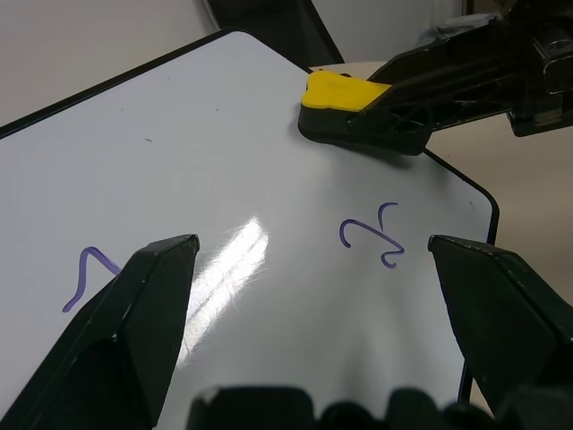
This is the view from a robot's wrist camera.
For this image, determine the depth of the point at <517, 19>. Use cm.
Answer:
Approx. 13.3 cm
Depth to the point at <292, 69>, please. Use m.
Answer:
Approx. 0.222 m
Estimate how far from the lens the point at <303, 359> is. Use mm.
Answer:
Approx. 121 mm
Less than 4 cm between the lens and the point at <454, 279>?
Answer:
No
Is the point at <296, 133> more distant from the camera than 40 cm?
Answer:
No
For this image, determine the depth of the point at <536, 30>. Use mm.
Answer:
Approx. 130 mm
